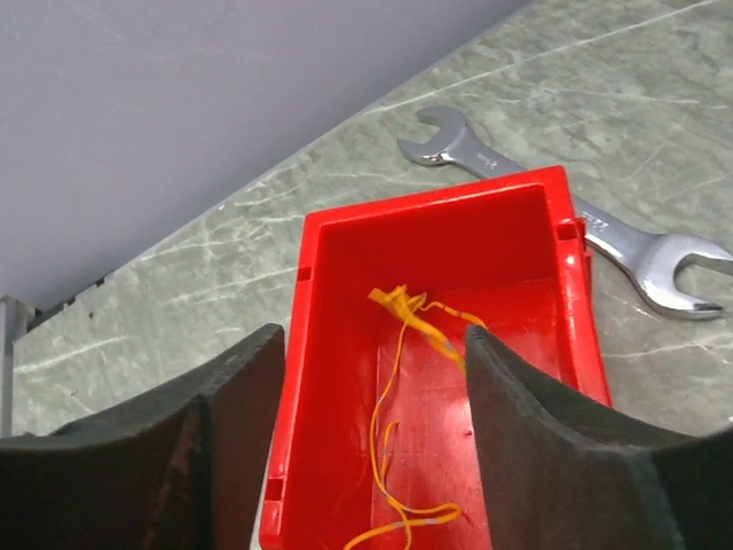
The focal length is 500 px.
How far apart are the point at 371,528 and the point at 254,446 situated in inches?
5.49

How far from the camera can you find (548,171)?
202 mm

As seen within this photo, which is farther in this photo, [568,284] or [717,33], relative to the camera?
[717,33]

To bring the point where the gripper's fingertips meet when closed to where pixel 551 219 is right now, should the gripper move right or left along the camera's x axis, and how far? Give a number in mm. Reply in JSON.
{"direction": "right", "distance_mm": 70}

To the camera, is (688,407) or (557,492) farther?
(688,407)

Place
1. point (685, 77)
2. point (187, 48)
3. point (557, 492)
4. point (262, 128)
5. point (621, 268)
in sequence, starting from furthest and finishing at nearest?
point (262, 128)
point (187, 48)
point (685, 77)
point (621, 268)
point (557, 492)

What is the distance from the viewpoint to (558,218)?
0.189 meters

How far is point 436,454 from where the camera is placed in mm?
239

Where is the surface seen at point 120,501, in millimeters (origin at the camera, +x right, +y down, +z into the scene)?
(-30, 28, 62)

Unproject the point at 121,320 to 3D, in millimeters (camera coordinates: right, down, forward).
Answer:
(-179, 33, 373)

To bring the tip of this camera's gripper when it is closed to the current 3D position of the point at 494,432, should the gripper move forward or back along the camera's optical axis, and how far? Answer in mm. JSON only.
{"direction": "back", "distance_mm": 44}

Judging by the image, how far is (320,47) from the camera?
0.382 metres

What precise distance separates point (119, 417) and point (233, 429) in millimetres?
26

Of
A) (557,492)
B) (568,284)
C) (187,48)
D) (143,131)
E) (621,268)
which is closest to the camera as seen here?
(557,492)

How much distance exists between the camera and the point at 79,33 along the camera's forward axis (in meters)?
0.317

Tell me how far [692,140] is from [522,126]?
99mm

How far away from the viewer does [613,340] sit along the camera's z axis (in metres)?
0.235

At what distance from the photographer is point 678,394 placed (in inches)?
8.40

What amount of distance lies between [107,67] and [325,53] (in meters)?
0.154

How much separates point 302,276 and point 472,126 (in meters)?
0.184

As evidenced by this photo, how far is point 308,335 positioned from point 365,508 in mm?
90

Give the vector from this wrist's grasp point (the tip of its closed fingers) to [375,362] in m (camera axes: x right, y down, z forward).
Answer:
(0.003, 0.029, 0.119)

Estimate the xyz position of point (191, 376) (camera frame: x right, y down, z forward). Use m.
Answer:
(-0.036, 0.021, 0.103)

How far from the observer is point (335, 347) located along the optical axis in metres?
0.227

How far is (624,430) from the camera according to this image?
7.0 centimetres

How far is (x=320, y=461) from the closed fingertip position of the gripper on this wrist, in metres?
0.078
